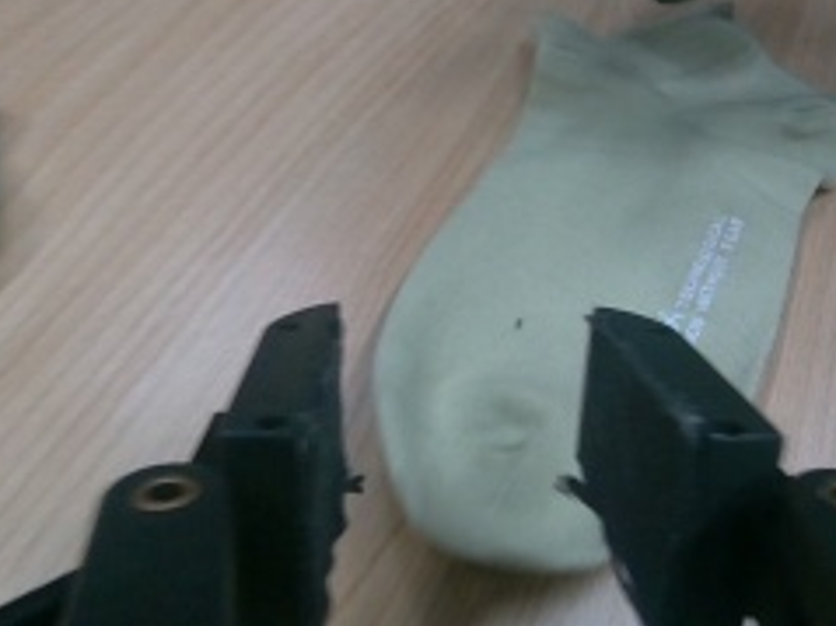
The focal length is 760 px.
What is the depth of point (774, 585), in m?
0.072
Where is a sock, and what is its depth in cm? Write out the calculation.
Location: (634, 208)
Edges: (455, 211), (759, 376)
Size in pixels = sqrt((759 - 455)**2 + (376 - 211)**2) = 346 px
Physical size ~ 7.9 cm
Distance from the camera = focal length * physical size / size in pixels = 760 * 7.9 / 346 = 17.4 cm
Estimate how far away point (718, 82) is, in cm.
21.8
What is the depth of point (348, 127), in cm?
20.5
